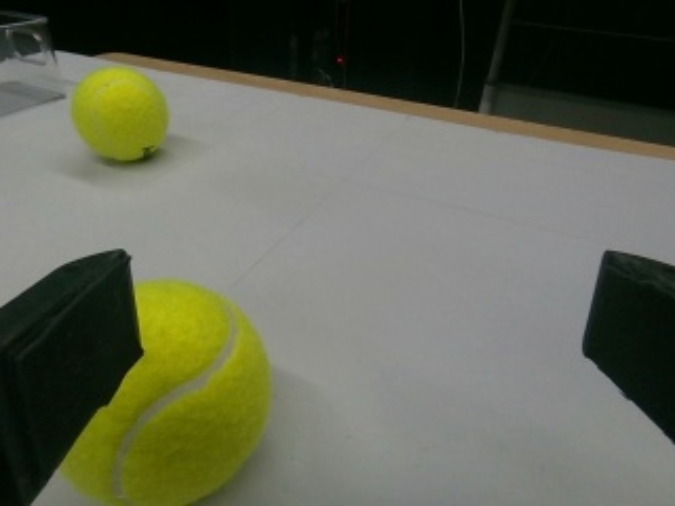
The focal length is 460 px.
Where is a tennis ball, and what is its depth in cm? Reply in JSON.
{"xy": [119, 104], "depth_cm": 30.5}
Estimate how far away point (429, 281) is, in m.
0.23
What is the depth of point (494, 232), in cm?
27.1
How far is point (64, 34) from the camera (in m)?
1.08
